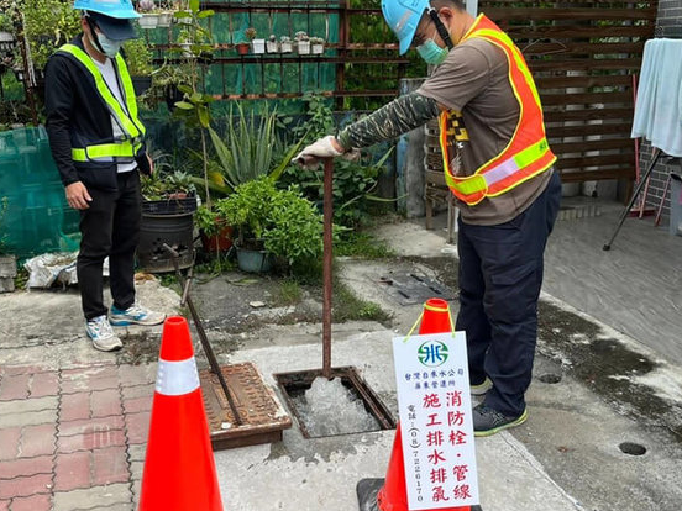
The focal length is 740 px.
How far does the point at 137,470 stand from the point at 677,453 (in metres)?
2.34

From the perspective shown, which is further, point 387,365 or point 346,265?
point 346,265

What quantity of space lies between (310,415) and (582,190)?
5.81 meters

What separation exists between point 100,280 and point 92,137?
33.1 inches

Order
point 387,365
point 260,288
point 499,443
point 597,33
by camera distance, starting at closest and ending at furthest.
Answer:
point 499,443, point 387,365, point 260,288, point 597,33

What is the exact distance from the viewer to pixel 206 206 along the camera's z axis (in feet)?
18.9

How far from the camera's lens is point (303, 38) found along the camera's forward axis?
270 inches

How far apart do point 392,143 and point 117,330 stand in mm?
3678

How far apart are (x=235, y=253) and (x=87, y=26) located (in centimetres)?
242

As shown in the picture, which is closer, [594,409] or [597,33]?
[594,409]

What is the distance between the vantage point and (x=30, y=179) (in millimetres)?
5418

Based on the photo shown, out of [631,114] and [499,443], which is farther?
[631,114]

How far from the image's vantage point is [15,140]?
210 inches

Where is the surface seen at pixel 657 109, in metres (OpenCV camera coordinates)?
(2.52, -1.16, 5.98)

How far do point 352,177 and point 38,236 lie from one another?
9.32 feet

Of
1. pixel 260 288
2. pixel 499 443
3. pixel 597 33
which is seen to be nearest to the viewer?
pixel 499 443

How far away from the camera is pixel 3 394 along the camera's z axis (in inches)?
146

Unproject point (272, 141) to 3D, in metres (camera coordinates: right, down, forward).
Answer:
(-0.61, -1.01, 6.56)

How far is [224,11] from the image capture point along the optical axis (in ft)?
22.8

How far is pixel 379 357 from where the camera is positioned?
4225 millimetres

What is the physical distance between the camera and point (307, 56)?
22.9ft

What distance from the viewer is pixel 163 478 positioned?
7.98ft

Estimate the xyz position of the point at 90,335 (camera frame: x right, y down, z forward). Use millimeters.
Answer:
(-1488, 474, 4340)
